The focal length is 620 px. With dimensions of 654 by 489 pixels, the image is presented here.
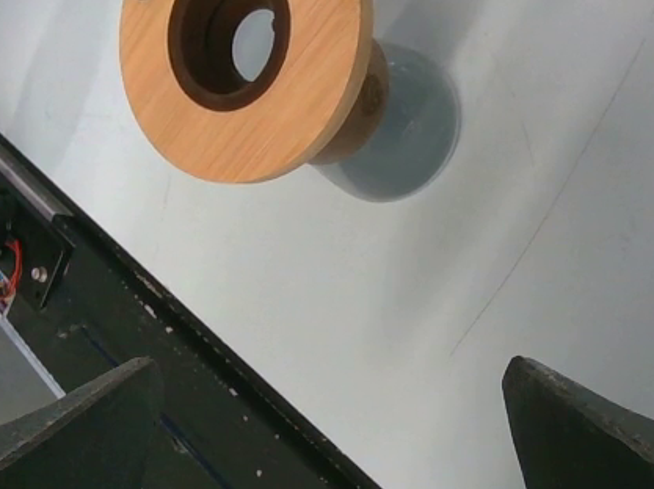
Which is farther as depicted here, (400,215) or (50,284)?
(50,284)

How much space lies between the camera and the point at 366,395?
14.70 inches

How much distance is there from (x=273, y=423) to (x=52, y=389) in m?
0.242

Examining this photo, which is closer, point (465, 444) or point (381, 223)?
point (465, 444)

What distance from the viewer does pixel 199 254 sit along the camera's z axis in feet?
1.499

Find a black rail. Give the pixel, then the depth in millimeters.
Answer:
(221, 391), 433 millimeters

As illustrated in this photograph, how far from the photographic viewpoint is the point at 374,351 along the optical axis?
37.3 cm

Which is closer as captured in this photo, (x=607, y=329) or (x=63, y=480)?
(x=63, y=480)

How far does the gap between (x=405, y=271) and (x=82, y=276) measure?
0.299 metres

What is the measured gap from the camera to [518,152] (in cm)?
33.7

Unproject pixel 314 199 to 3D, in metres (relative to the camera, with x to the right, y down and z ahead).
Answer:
(-0.008, -0.028, 0.406)

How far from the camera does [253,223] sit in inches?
17.02

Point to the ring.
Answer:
(316,60)

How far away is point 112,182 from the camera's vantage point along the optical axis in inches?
20.32

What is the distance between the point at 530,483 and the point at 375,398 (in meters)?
0.249

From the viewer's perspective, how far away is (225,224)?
446 mm

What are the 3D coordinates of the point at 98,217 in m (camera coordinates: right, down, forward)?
(-0.193, -0.022, 0.523)

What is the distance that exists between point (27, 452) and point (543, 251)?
0.288m

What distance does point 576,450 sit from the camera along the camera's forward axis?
102 mm
